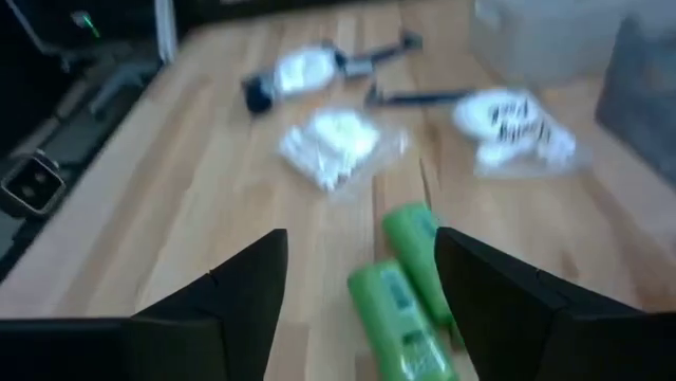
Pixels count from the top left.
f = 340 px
Prompt: Find the distance between point column 369, row 221 and the camera. Roughly is fine. Answer in a sentence.
Response: The camera depth at point column 369, row 221 is 27cm.

Prompt: Report the depth value at point column 220, row 165. Roughly is fine. Answer in a sentence.
Response: Looking through the camera, point column 220, row 165 is about 35cm away.

Prompt: point column 322, row 266 or point column 221, row 39 nearer to camera
Answer in a sentence.
Response: Of point column 221, row 39 and point column 322, row 266, the one nearer the lens is point column 322, row 266.

